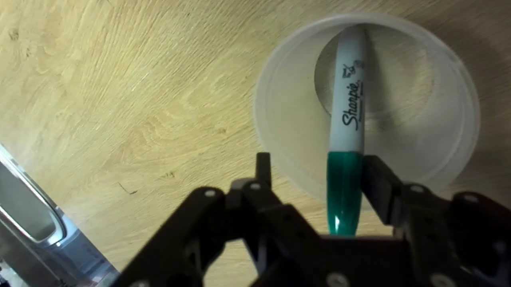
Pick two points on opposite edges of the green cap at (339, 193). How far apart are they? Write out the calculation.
Physical size ≈ 1.8 cm
Edge pixels: (327, 193), (361, 194)
Size in pixels = √((361 - 327)² + (194 - 193)²) = 34 px
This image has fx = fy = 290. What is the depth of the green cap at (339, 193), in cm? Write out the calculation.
Depth = focal length × physical size / size in pixels = 290 × 1.8 / 34 = 15.4 cm
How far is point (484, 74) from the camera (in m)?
0.183
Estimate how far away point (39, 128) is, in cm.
48.5
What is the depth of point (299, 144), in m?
0.198
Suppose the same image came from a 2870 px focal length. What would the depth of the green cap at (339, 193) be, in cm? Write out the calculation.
Depth = focal length × physical size / size in pixels = 2870 × 1.8 / 34 = 151.9 cm
